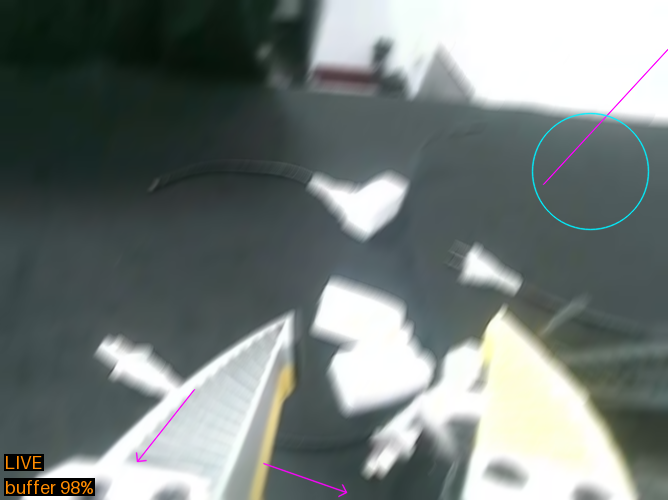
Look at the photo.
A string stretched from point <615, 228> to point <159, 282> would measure 378 millimeters.
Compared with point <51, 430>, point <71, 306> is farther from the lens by 41 millimeters.
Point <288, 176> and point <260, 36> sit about 141 millimeters from each other.
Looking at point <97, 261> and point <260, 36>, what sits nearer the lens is point <97, 261>.
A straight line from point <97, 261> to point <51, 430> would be 100 millimeters long.
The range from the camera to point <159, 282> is 285 millimeters.
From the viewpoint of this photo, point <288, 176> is 368 millimeters away.
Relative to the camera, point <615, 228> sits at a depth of 421 millimeters.
